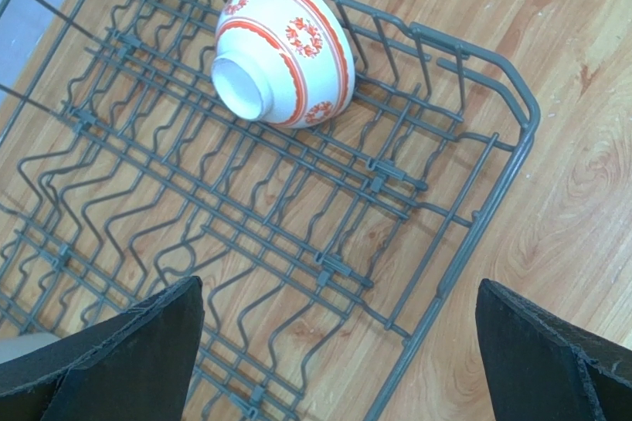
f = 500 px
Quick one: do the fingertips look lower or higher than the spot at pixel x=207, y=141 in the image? Lower
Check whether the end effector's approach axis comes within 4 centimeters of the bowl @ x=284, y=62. No
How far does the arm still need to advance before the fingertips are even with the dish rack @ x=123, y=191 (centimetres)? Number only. 24.2
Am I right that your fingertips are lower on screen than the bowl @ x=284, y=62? Yes
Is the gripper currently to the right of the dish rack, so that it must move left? Yes
